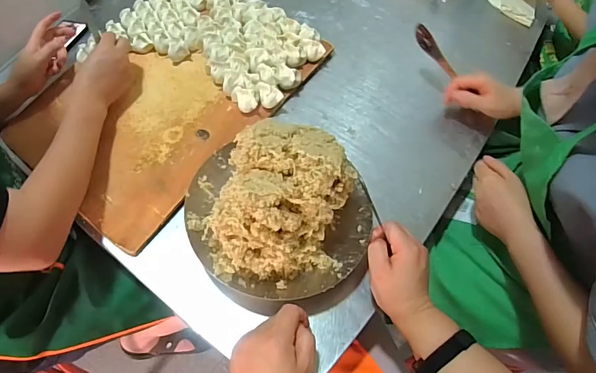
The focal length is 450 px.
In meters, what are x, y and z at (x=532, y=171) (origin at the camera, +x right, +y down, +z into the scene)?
(0.298, -0.032, 0.507)

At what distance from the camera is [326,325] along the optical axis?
1.683 ft

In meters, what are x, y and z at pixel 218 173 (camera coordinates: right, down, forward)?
(-0.100, -0.017, 0.558)

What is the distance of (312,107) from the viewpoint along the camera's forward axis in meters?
0.681

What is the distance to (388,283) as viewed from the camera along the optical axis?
1.590 feet

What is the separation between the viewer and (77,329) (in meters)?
0.541

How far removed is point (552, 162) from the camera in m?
0.437

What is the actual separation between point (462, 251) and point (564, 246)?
17.9 cm

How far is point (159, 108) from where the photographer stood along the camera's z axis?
648 millimetres

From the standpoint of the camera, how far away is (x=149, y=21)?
0.714 metres

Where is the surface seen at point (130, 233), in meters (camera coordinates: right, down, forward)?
(-0.214, 0.058, 0.542)

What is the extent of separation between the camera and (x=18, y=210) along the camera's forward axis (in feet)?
1.277

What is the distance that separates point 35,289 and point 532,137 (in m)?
0.670

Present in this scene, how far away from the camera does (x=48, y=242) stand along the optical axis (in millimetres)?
435
